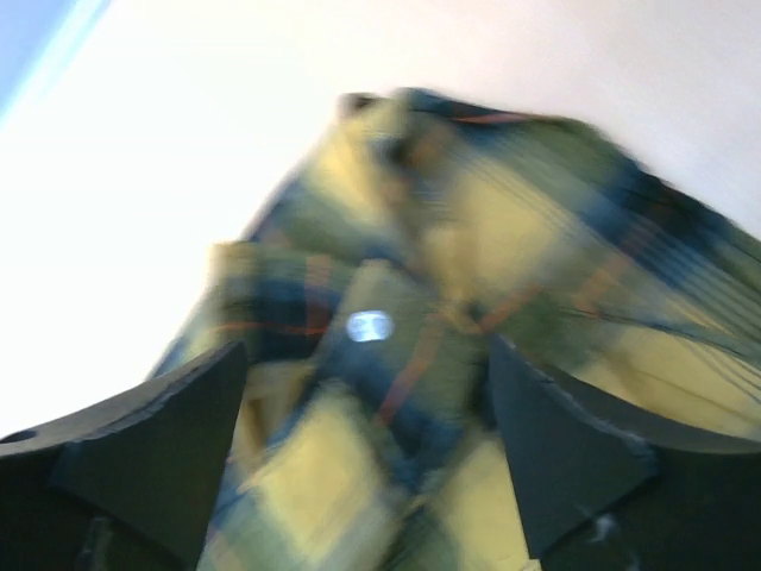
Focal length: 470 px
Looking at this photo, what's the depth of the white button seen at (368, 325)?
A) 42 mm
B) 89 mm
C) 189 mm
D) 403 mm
C
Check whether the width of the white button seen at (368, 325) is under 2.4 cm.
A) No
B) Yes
B
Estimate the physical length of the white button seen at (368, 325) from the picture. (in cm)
1.9 cm
